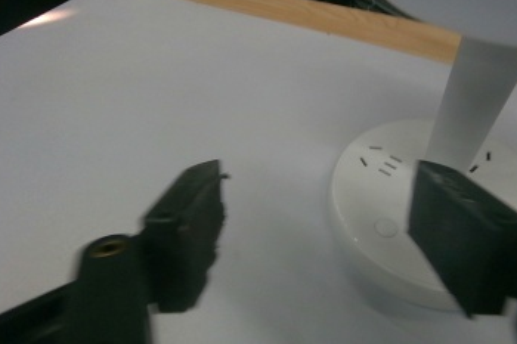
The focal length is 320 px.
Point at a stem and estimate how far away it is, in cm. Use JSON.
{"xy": [473, 107], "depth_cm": 12.5}
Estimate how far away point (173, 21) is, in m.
0.39
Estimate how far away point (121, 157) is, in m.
0.26
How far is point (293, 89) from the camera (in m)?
0.29
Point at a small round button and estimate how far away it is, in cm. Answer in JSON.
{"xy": [384, 228], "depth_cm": 17.0}
